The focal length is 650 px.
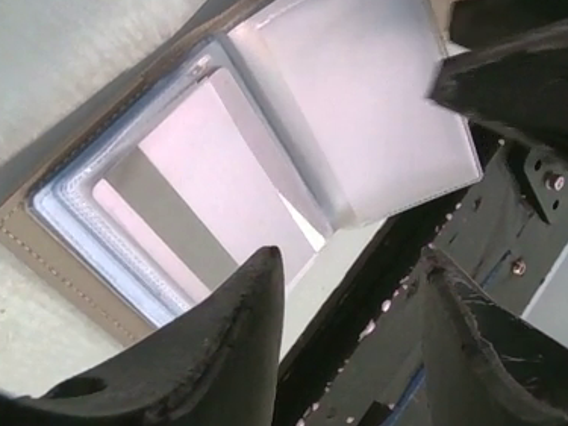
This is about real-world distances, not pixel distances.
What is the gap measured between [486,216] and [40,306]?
0.220 metres

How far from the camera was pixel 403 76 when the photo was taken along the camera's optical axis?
219 mm

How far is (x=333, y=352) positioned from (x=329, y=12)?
15.8cm

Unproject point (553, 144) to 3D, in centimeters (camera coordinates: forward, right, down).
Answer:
(17.6, 7.7, -1.9)

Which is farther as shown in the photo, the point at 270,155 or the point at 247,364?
the point at 270,155

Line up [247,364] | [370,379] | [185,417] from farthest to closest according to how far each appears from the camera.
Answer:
[370,379] > [247,364] > [185,417]

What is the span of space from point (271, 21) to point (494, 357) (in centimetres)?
14.8

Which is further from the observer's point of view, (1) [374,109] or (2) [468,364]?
(1) [374,109]

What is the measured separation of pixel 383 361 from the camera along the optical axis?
320 mm

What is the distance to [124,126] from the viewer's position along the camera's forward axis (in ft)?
0.610

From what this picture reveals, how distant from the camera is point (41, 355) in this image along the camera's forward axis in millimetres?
209

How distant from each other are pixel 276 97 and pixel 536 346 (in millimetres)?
146

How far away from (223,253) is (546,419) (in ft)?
0.586

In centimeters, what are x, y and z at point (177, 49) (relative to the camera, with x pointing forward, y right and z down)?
(19.7, -3.1, -4.9)

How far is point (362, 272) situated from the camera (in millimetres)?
295

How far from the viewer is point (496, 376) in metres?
0.074

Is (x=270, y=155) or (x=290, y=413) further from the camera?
(x=290, y=413)

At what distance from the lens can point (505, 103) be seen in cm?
17.5

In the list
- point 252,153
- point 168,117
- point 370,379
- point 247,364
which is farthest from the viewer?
point 370,379

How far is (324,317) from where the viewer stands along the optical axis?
29.0 cm

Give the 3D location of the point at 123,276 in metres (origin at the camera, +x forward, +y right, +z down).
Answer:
(0.208, -0.049, 0.019)

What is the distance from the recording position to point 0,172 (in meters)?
0.181

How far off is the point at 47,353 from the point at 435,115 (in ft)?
0.486
